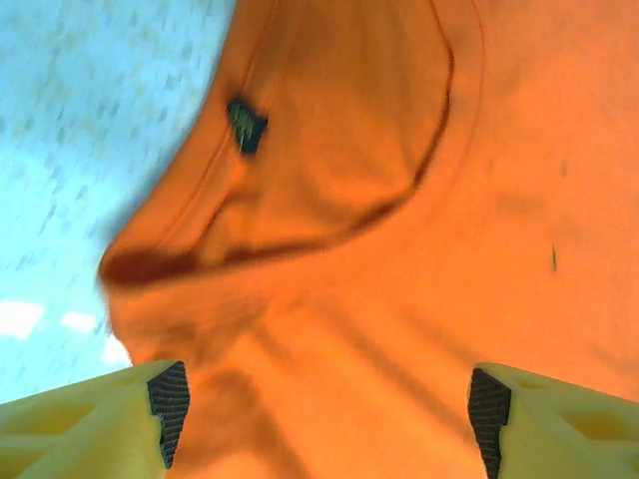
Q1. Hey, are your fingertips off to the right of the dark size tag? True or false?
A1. true

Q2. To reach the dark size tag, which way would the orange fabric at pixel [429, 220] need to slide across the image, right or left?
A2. left

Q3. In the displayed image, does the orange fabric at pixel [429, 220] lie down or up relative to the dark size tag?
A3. down

